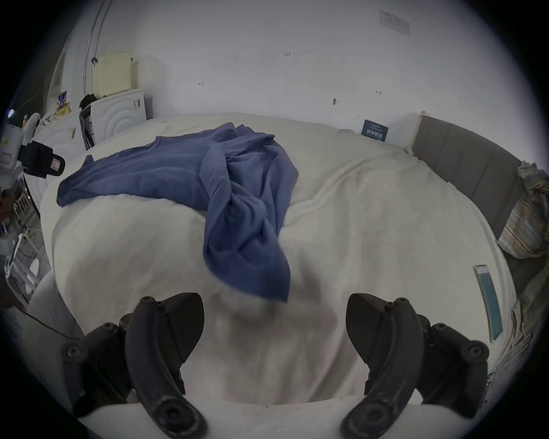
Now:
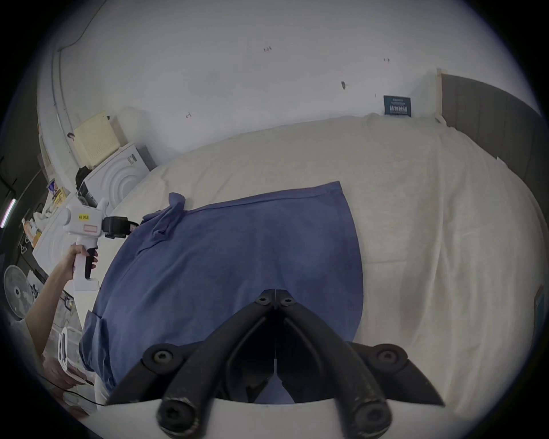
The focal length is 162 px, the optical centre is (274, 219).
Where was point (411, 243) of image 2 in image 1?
[325, 169]
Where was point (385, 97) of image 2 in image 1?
[366, 121]
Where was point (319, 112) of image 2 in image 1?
[306, 116]
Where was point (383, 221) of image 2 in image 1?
[311, 159]
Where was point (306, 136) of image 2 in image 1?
[287, 124]
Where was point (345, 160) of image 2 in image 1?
[305, 138]
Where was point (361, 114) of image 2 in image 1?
[340, 128]
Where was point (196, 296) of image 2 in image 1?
[177, 163]
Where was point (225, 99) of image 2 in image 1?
[237, 81]
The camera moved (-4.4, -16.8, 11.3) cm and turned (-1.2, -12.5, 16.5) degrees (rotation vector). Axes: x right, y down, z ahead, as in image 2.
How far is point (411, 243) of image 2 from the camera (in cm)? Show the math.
In image 1: (325, 169)
Lens distortion: too large to triangulate
Depth ~ 15.7 cm
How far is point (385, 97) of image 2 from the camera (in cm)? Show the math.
In image 1: (366, 121)
Lens distortion: too large to triangulate
Depth ~ 56.6 cm
